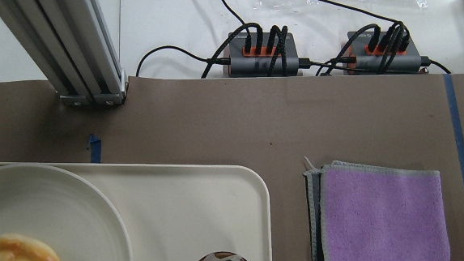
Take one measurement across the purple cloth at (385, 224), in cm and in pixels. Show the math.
True size ≈ 12.5 cm
Opposite edges: (319, 221), (446, 228)
Size in pixels = √((446 − 319)² + (228 − 221)²) = 127 px
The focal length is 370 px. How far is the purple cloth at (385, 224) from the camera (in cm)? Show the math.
Distance from the camera = focal length × true size / size in pixels = 370 × 12.5 / 127 = 36.4 cm
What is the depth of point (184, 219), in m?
0.377
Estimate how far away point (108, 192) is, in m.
0.379
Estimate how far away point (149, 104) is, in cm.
40.7
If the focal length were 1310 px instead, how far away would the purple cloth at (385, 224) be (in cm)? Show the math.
Distance from the camera = focal length × true size / size in pixels = 1310 × 12.5 / 127 = 128.9 cm
